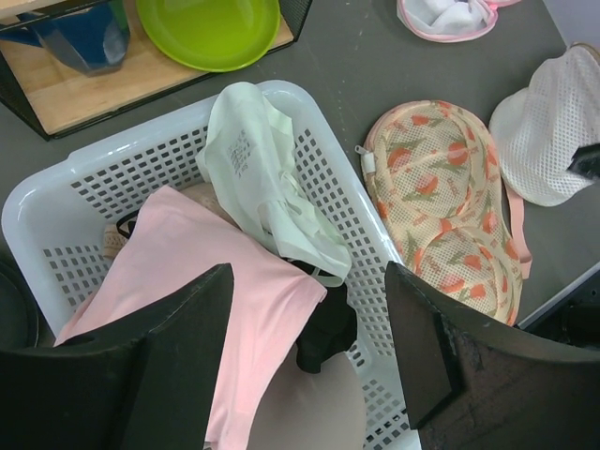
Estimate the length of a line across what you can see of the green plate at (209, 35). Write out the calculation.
Physical span ≈ 13.4 cm
Opposite edges: (149, 36), (276, 36)
Span in the image = 276 - 149 = 127 px
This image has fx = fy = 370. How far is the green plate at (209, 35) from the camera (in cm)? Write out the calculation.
Depth = focal length * physical span / span in the image = 370 * 13.4 / 127 = 39.0 cm
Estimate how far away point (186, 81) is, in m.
0.401
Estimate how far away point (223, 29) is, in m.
0.405
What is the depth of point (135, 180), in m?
0.327
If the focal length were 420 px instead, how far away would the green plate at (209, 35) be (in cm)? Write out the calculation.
Depth = focal length * physical span / span in the image = 420 * 13.4 / 127 = 44.3 cm
